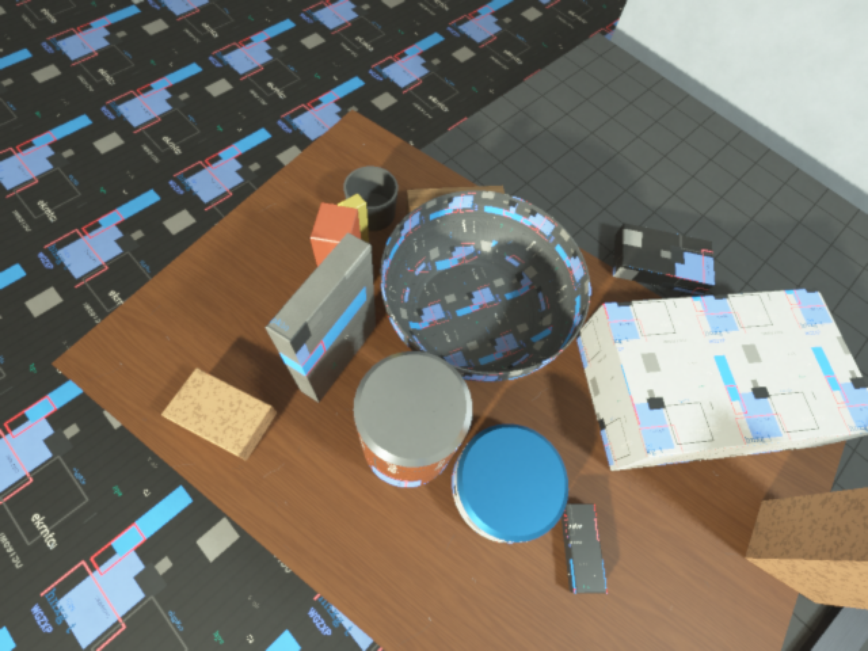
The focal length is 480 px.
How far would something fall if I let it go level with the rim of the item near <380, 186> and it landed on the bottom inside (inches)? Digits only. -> 1.4
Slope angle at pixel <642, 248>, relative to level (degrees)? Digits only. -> 0
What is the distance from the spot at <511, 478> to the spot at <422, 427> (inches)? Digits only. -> 4.1
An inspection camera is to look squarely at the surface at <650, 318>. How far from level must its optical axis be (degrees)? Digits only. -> 90
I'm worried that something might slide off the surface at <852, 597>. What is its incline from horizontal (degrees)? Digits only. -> 90
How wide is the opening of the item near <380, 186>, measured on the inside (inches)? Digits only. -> 1.8
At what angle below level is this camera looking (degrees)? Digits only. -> 65
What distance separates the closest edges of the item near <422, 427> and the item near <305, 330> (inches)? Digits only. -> 1.7
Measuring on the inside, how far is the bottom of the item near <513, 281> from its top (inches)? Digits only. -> 2.7
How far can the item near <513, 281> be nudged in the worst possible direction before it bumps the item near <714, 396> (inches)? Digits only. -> 0.6
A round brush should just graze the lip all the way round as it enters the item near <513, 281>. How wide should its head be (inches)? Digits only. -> 6.5
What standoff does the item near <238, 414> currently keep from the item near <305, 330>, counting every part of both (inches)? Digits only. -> 1.0
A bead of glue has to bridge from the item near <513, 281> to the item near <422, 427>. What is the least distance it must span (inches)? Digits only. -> 0.4
